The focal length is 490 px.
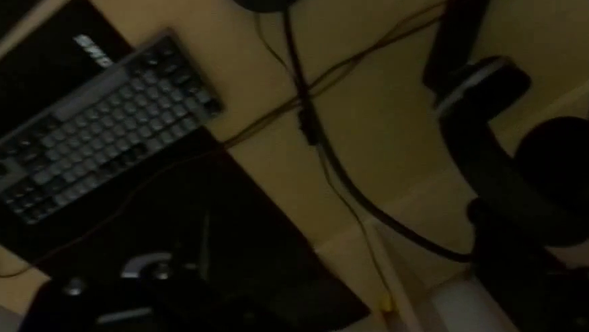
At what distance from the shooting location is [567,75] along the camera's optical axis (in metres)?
0.797

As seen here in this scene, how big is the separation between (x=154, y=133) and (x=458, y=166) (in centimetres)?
39.5

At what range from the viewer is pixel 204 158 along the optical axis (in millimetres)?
748

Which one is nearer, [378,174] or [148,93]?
[148,93]

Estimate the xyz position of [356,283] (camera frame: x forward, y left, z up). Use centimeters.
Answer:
(100.5, -12.2, -23.7)

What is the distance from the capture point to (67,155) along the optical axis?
2.177 feet

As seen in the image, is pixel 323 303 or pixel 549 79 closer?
pixel 549 79

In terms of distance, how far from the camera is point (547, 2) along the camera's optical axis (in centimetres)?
71.3

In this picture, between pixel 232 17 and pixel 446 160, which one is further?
pixel 446 160

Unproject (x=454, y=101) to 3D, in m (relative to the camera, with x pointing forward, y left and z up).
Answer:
(0.515, -0.161, 0.065)

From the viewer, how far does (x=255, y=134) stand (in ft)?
2.439

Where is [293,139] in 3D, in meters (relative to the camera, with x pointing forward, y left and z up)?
(0.762, 0.002, 0.041)

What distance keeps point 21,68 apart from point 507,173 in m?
0.574

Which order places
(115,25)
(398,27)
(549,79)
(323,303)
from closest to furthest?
(115,25)
(398,27)
(549,79)
(323,303)

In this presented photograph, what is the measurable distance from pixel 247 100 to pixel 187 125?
9.6 centimetres

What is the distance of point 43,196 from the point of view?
69.9 centimetres

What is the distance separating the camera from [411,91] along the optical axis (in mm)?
754

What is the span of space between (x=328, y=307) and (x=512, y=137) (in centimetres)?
48.1

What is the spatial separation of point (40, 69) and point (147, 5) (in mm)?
164

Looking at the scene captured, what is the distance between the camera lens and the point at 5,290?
0.827 meters

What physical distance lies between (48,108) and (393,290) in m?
0.657

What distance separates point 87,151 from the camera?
2.184 ft

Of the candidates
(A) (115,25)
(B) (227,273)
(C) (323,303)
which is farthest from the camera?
(C) (323,303)
